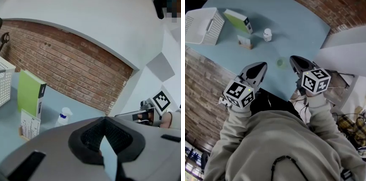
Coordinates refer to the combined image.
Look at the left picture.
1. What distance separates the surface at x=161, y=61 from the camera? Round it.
14 in
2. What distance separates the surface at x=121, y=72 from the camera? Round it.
27 in
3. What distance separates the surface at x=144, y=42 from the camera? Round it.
18 in
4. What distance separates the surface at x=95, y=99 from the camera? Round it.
30 in
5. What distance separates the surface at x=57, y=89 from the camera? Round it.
30 in
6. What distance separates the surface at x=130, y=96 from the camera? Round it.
22 in
